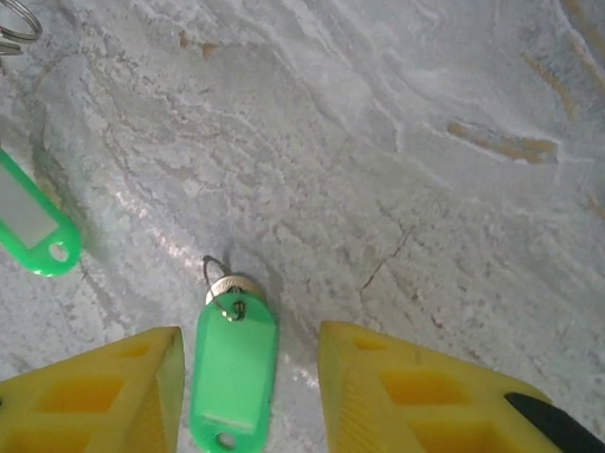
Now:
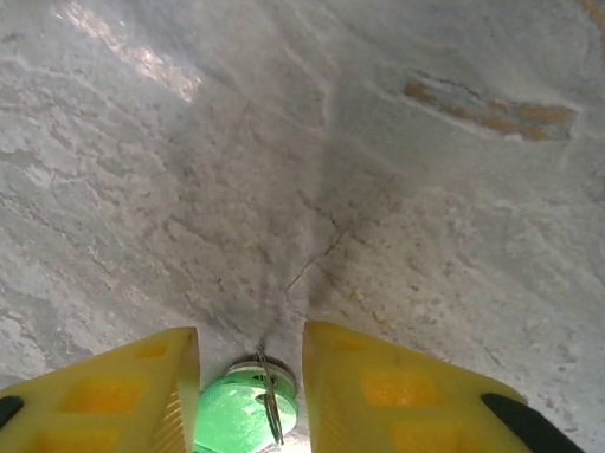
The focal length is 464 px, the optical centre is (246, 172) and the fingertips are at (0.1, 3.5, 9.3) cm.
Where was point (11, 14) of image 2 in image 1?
[210, 77]
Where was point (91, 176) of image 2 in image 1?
[229, 187]
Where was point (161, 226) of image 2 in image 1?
[272, 229]
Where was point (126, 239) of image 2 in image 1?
[241, 241]
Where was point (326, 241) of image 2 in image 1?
[394, 244]
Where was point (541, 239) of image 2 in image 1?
[554, 242]
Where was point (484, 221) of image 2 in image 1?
[510, 226]
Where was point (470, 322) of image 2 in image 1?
[511, 325]
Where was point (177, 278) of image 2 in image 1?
[274, 279]
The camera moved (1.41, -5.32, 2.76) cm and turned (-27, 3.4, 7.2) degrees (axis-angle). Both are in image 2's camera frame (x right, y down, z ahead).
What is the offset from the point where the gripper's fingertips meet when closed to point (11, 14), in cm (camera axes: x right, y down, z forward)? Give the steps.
In image 1: (210, 77)
Lens distortion: small
Without the rotation = (210, 77) rotated by (27, -3.4, -7.2) degrees = (138, -190)
Parallax in y = -190 − 14 = -204 px
Pixels from centre = -190 − 172 = -362 px
Depth = (focal length × move down − pixels from centre × move ahead) ÷ parallax = (464 × (-5.32) − (-362) × 2.76) ÷ (-204) = (-2468.48 − (-999.12)) ÷ (-204) = -1469.36 ÷ (-204) = 7.2 cm
Right of the camera = (x − centre x) × depth ÷ focal length = (11 − 246) × 7.2 ÷ 464 = -3.6 cm
Down from the camera = (y − centre y) × depth ÷ focal length = (14 − 172) × 7.2 ÷ 464 = -2.5 cm
From the fingertips = (right, down, depth) − fingertips = (-3.6, -2.5, 7.2) − (0.1, 3.5, 9.3) = (-3.7, -6.0, -2.1) cm
Between the fingers? no
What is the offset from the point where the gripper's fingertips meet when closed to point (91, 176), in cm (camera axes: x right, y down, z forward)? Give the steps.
In image 1: (229, 187)
Lens distortion: small
Without the rotation = (229, 187) rotated by (27, -3.4, -7.2) degrees = (185, -41)
Parallax in y = -41 − 176 = -217 px
Pixels from centre = -41 − 172 = -213 px
Depth = (focal length × move down − pixels from centre × move ahead) ÷ parallax = (464 × (-5.32) − (-213) × 2.76) ÷ (-217) = (-2468.48 − (-587.88)) ÷ (-217) = -1880.6 ÷ (-217) = 8.7 cm
Right of the camera = (x − centre x) × depth ÷ focal length = (91 − 246) × 8.7 ÷ 464 = -2.9 cm
Down from the camera = (y − centre y) × depth ÷ focal length = (176 − 172) × 8.7 ÷ 464 = 0.1 cm
From the fingertips = (right, down, depth) − fingertips = (-2.9, 0.1, 8.7) − (0.1, 3.5, 9.3) = (-3.0, -3.4, -0.6) cm
Between the fingers? no
